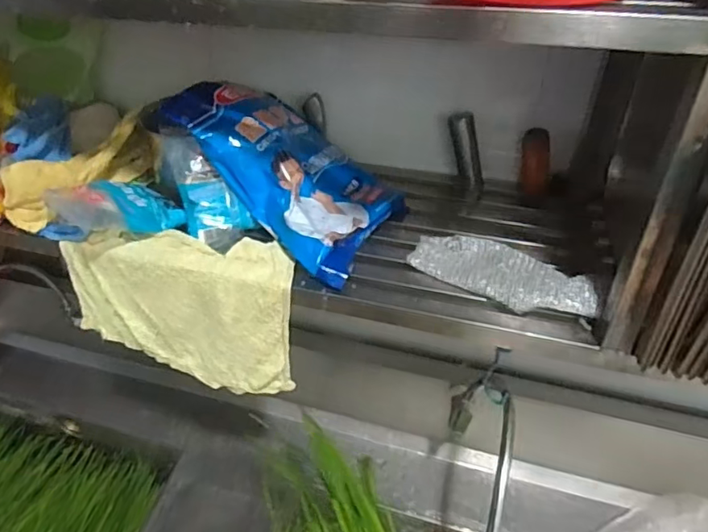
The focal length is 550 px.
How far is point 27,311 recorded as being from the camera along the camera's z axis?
1174mm

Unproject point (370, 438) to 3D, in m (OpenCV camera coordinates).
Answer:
(0.020, 0.294, 1.007)

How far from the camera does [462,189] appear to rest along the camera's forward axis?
761 millimetres

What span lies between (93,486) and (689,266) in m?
0.984

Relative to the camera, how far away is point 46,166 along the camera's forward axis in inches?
25.87

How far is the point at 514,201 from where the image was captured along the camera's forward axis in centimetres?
74.9

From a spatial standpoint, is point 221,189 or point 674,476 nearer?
point 221,189

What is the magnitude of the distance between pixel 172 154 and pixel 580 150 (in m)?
0.513

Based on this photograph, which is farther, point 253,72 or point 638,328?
point 253,72

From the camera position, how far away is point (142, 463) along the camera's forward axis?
1.021 m

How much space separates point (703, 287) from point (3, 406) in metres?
1.119

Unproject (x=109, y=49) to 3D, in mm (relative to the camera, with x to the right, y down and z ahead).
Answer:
(-381, -337, 780)

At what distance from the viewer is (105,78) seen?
2.623 ft

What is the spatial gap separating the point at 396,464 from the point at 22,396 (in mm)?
721

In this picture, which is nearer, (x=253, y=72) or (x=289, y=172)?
(x=289, y=172)

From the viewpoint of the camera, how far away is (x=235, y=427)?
3.436 ft

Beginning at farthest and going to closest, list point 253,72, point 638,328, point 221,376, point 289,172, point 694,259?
point 253,72
point 221,376
point 289,172
point 638,328
point 694,259

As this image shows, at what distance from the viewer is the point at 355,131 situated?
39.09 inches

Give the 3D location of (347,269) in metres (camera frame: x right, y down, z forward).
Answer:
(-0.010, 0.001, 0.601)

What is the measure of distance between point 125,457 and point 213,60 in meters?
0.745

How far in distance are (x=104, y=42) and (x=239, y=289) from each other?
479 millimetres

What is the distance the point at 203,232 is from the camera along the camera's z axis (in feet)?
2.027

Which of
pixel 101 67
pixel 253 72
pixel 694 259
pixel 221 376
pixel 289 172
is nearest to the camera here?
pixel 694 259
